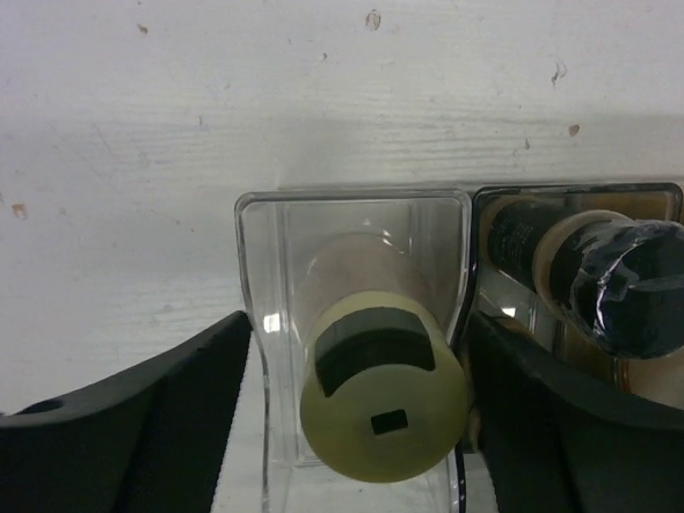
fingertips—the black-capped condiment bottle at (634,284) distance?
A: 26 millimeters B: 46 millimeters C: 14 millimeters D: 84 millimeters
D
